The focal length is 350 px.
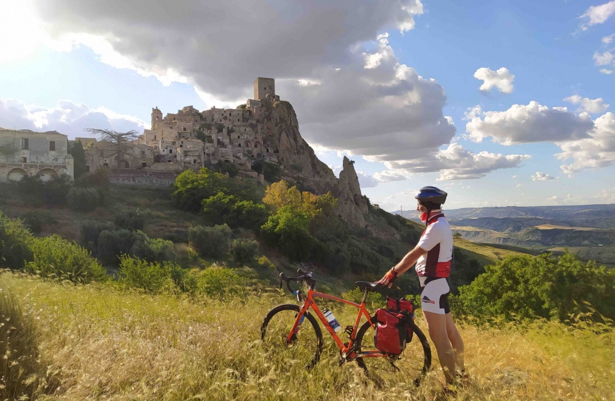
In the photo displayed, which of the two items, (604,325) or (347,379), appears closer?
(347,379)

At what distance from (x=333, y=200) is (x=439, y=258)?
44.1 meters

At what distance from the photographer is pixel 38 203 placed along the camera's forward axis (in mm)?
33188

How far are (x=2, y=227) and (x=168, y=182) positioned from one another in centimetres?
3219

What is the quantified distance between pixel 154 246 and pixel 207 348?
18105mm

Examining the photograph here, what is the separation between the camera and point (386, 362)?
4008 mm

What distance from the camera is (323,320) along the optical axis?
4145mm

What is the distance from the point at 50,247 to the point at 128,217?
15557 mm

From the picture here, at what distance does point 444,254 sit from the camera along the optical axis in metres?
3.89

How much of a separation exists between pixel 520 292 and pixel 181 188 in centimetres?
3539

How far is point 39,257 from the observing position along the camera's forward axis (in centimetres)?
1200

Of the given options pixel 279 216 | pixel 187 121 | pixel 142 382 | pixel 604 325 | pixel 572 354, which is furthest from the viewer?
pixel 187 121

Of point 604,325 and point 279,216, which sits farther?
point 279,216

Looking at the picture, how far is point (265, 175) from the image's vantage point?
210 ft

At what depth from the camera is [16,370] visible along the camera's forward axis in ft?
10.8

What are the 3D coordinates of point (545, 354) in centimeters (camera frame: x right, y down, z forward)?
(310, 200, 456)

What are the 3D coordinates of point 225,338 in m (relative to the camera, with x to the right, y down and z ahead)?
(-0.97, 1.64, 4.16)

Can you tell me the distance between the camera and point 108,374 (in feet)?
10.9

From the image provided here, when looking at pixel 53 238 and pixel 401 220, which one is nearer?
pixel 53 238

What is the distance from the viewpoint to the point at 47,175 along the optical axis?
37156mm

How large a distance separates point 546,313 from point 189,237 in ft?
74.0

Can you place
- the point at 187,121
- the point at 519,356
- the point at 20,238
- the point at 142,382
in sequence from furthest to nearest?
1. the point at 187,121
2. the point at 20,238
3. the point at 519,356
4. the point at 142,382

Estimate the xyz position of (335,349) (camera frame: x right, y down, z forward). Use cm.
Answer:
(35, 183, 430)
